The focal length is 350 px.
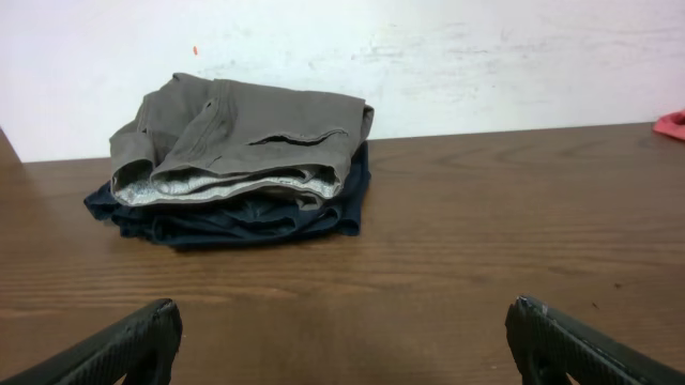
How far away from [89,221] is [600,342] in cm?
53.9

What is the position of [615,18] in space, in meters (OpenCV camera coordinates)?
(0.421, -0.272, 0.536)

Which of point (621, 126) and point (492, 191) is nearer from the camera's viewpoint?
point (492, 191)

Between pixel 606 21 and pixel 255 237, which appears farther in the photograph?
pixel 606 21

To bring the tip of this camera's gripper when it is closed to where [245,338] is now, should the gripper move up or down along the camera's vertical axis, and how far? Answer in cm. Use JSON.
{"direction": "down", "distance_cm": 8.7}

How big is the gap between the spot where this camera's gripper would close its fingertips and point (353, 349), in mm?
199

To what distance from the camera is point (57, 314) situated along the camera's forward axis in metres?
0.317

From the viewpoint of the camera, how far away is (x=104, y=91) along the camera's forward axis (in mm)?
553

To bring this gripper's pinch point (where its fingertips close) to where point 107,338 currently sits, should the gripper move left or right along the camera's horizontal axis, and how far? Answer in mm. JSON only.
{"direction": "left", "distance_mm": 47}

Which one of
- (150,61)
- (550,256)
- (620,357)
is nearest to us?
(620,357)

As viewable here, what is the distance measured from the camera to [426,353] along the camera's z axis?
0.266m

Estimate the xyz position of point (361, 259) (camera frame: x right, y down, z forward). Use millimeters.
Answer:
(16, 69, 360)

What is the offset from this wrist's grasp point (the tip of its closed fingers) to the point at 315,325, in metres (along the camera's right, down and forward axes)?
(-0.025, 0.078, 0.198)

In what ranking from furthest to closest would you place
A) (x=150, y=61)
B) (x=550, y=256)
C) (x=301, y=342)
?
1. (x=150, y=61)
2. (x=550, y=256)
3. (x=301, y=342)

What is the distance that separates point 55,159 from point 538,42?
846mm

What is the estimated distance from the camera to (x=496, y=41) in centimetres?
54.3

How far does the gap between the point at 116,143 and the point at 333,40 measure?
1.110 ft

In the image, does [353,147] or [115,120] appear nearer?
[353,147]

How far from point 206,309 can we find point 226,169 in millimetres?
130

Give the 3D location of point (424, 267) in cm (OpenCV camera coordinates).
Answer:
(7.8, 7.4, 34.4)

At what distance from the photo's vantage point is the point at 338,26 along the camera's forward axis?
51.9 centimetres

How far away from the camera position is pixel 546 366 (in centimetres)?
8.3

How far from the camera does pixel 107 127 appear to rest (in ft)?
1.917

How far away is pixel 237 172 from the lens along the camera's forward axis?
0.325 meters

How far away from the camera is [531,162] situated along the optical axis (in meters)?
0.522

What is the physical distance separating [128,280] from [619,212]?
1.797 feet

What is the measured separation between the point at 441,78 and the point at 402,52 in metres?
0.078
